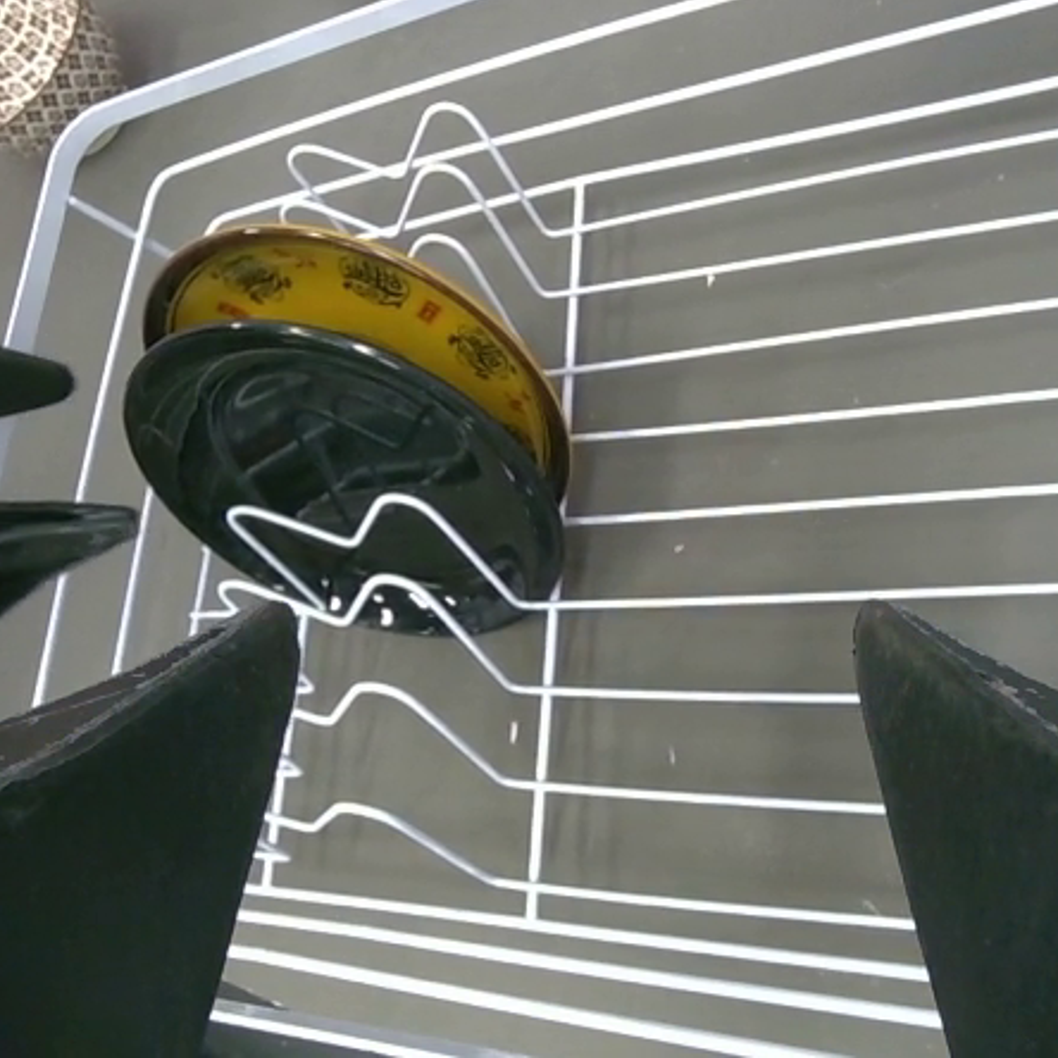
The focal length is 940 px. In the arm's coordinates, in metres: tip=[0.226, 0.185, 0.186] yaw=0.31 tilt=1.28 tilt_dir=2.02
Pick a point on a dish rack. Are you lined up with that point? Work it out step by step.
Dish rack: pixel (758, 308)
Where the gripper would land if lowered straight down: (813, 740)
Offset right in the image ≈ -0.005 m
Offset up in the image ≈ 0.155 m
Image right, in the arm's axes = (cos(yaw), sin(yaw)) = (cos(0.31), sin(0.31)) = (0.952, 0.305)
Image up, in the arm's axes = (-sin(yaw), cos(yaw)) = (-0.305, 0.952)
Move = offset right · image right + offset up · image up = -0.005 · (0.952, 0.305) + 0.155 · (-0.305, 0.952) = (-0.052, 0.146) m
Target = tip + move = (0.226, 0.185) + (-0.052, 0.146) = (0.174, 0.331) m
Length of the move = √((-0.052)² + 0.146²) = 0.155 m
Lined up (within 0.02 m)? 0.155 ≥ 0.02, so no
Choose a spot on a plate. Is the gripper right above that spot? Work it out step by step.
Plate: pixel (294, 420)
Where the gripper would land if lowered straight down: (813, 740)
Offset right in the image ≈ -0.128 m
Offset up in the image ≈ 0.090 m
Image right, in the arm's axes = (cos(yaw), sin(yaw)) = (cos(0.31), sin(0.31)) = (0.952, 0.305)
Image up, in the arm's axes = (-sin(yaw), cos(yaw)) = (-0.305, 0.952)
Move = offset right · image right + offset up · image up = -0.128 · (0.952, 0.305) + 0.090 · (-0.305, 0.952) = (-0.149, 0.047) m
Target = tip + move = (0.226, 0.185) + (-0.149, 0.047) = (0.077, 0.232) m
Length of the move = √((-0.149)² + 0.047²) = 0.156 m
Lined up (within 0.02 m)? 0.156 ≥ 0.02, so no
